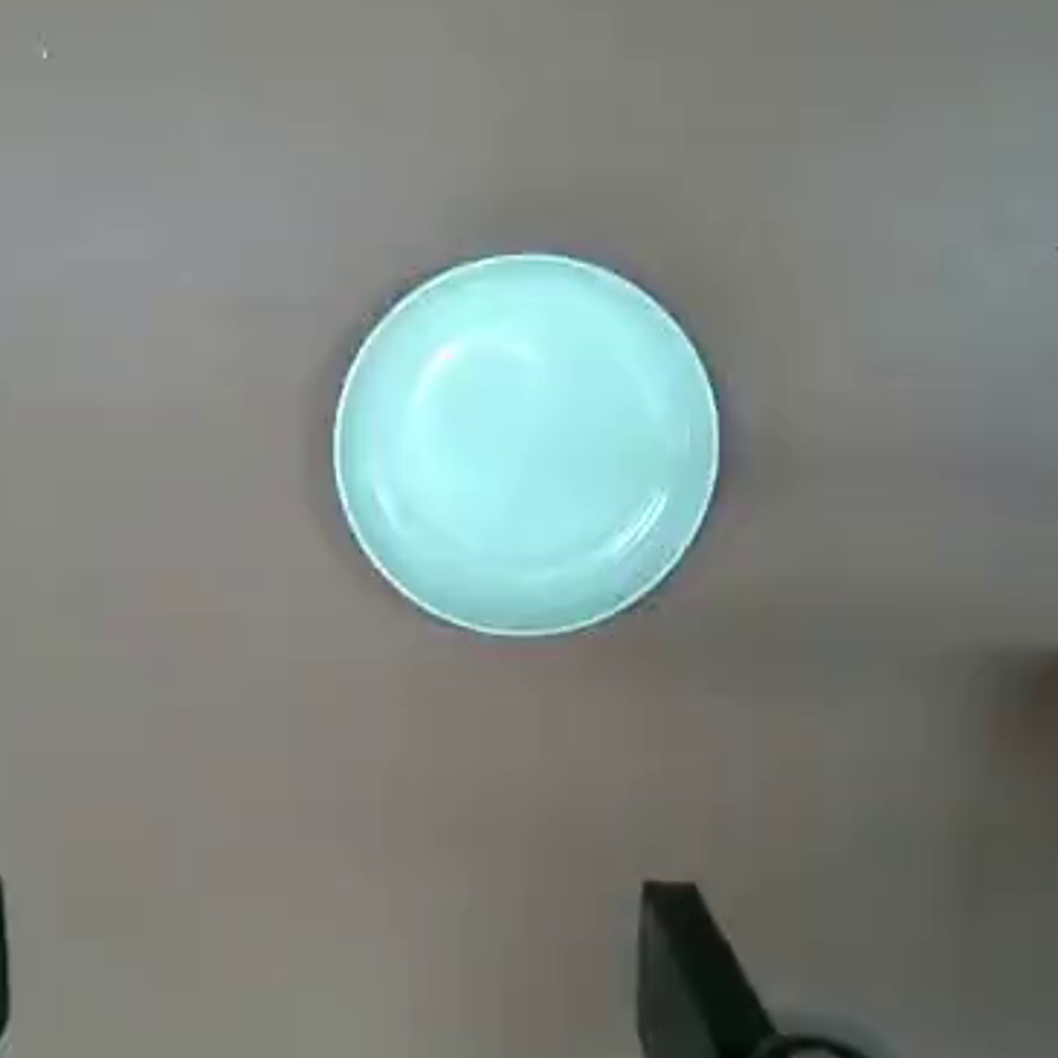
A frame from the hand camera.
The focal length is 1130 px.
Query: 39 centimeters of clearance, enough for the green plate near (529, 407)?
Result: yes
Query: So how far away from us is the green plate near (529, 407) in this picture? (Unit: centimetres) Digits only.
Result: 60.3
